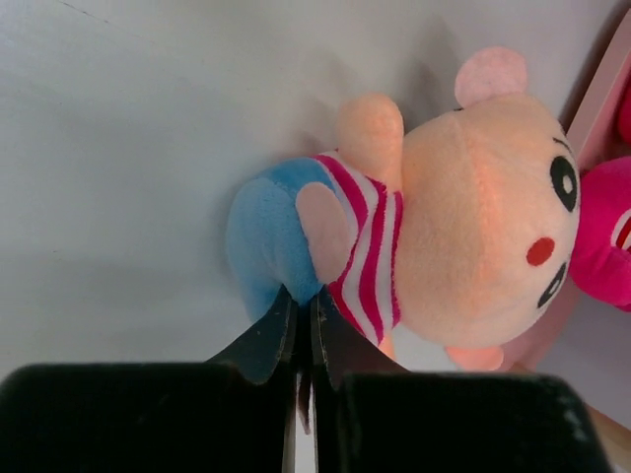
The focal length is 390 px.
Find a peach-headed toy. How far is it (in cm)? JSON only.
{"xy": [437, 229], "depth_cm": 14.7}
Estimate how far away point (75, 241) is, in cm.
13.2
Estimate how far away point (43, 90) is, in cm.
11.3
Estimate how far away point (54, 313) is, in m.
0.14
